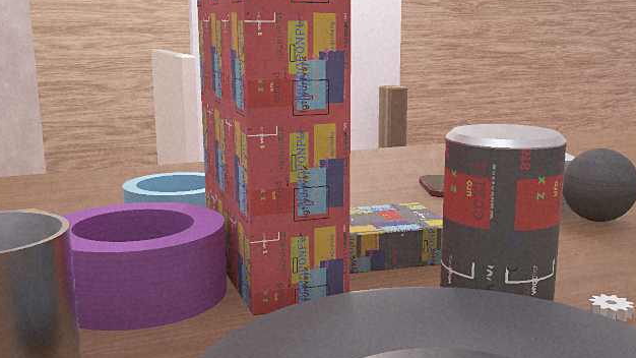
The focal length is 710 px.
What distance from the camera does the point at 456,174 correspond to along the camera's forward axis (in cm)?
42.9

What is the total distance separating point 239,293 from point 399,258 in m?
0.122

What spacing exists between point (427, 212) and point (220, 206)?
0.540 feet

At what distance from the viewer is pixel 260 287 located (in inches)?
17.11

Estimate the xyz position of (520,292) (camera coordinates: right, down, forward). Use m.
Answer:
(0.123, 0.069, 0.425)

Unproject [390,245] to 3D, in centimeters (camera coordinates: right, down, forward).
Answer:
(5.3, 4.8, 51.2)

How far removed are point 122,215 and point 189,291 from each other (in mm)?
98

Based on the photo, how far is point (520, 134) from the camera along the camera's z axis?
0.427 m

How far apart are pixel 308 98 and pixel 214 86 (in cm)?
10.1

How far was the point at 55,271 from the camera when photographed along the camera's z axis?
324 mm

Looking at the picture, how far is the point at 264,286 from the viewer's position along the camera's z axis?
435 millimetres

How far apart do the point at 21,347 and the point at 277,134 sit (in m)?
0.179

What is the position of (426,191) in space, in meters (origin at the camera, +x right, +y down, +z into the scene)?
(0.116, 0.014, 0.755)

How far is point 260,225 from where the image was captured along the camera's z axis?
42.6 centimetres

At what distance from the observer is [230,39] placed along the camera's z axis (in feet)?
1.435

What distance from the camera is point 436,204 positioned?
0.700m

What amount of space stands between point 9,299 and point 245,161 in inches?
6.24

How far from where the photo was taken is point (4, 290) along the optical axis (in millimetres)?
305
